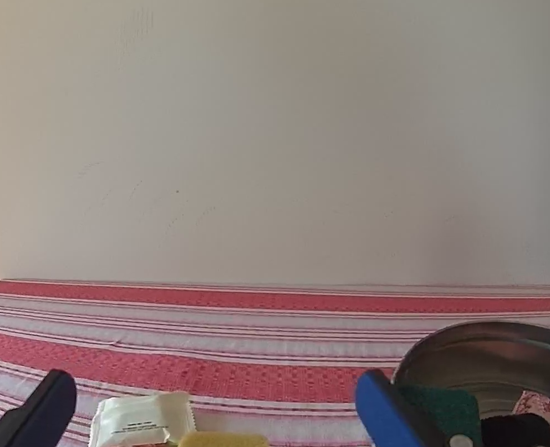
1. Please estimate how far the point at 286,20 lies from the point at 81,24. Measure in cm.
About 30.0 cm.
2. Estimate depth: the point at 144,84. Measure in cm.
About 41.9 cm.
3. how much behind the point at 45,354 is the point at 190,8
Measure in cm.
About 12.7 cm.
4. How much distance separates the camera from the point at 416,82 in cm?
About 43.1 cm.
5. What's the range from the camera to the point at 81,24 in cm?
About 39.0 cm.
